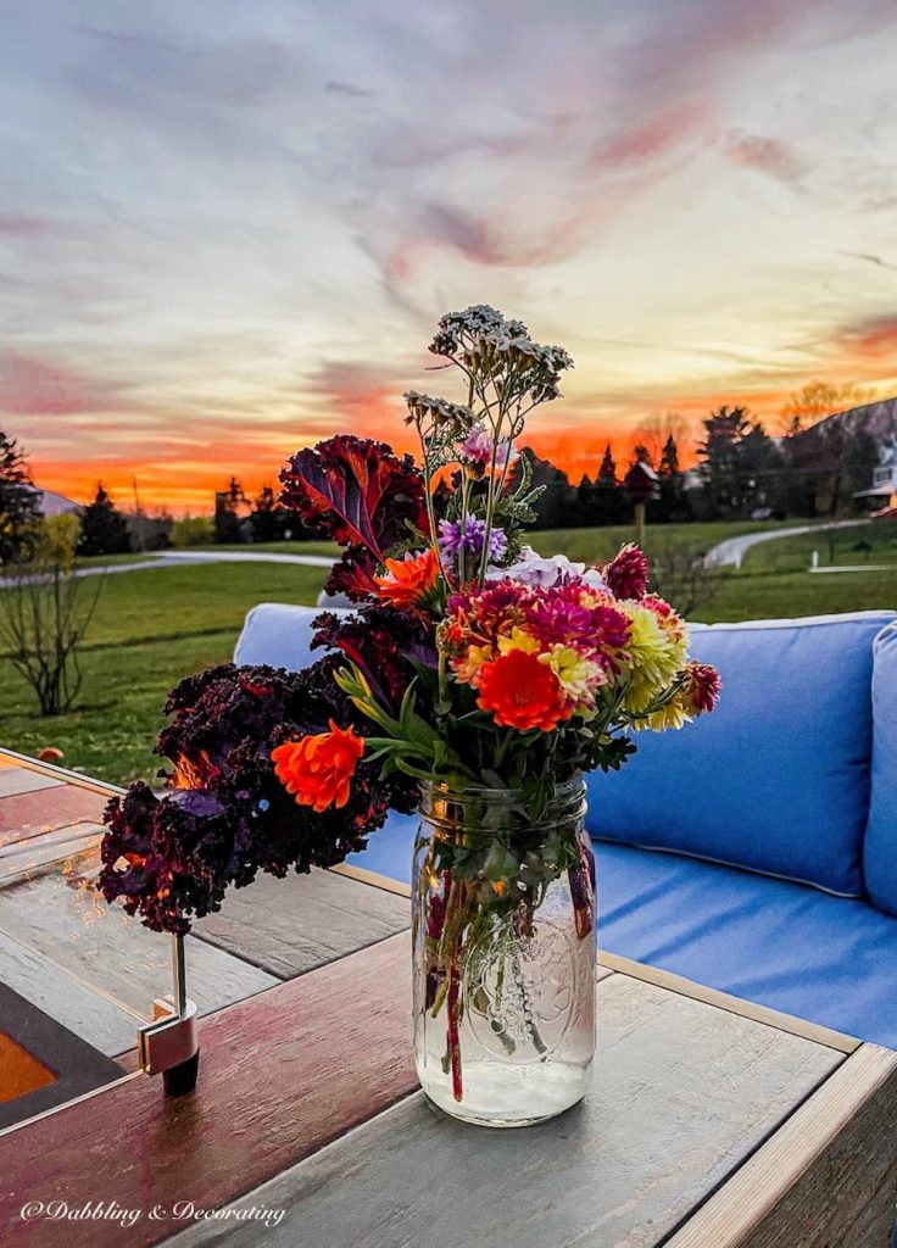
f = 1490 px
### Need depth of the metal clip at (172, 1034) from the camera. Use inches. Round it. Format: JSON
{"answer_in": 32}

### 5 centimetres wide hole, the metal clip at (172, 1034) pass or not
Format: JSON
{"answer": true}

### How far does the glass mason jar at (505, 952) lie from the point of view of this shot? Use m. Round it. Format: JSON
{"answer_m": 0.75}

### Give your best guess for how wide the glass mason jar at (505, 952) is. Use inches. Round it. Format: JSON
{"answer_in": 4}

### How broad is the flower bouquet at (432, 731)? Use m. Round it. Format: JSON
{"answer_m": 0.27}

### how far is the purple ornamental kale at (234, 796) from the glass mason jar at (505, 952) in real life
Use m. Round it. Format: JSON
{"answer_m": 0.16}

